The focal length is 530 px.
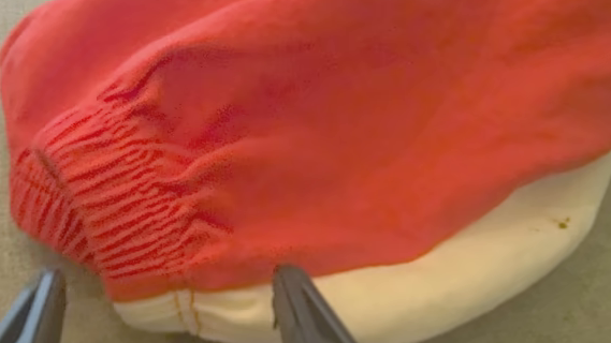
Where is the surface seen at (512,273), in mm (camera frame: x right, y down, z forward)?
(51, 26, 151)

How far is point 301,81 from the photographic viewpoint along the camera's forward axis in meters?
0.138

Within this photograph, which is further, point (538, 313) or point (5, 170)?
point (538, 313)

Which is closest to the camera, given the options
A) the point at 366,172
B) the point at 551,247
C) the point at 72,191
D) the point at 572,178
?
the point at 72,191

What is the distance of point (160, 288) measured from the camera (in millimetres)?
106

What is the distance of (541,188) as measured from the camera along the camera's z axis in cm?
18.2

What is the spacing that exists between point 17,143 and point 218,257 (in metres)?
0.066

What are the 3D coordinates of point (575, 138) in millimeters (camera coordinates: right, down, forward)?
(79, -9, 184)

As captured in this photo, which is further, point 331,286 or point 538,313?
point 538,313

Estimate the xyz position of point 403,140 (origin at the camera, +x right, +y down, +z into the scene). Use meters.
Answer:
(0.025, -0.008, 0.158)

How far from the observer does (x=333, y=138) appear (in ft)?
0.465

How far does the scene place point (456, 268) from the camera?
14.3 cm

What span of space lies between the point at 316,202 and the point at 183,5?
0.072 metres

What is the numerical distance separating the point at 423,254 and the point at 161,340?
0.230 feet

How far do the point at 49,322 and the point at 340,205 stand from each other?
0.077 metres

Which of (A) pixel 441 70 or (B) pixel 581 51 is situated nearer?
(A) pixel 441 70

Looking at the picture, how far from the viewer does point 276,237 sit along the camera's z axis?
0.394 feet

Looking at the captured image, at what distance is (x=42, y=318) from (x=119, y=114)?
0.047m

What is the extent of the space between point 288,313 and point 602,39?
0.160 meters

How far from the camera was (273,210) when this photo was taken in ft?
0.405

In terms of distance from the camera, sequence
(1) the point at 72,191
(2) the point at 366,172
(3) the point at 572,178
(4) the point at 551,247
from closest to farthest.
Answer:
(1) the point at 72,191 → (2) the point at 366,172 → (4) the point at 551,247 → (3) the point at 572,178

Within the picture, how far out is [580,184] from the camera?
18.8 centimetres

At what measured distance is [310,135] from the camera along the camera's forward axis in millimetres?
137
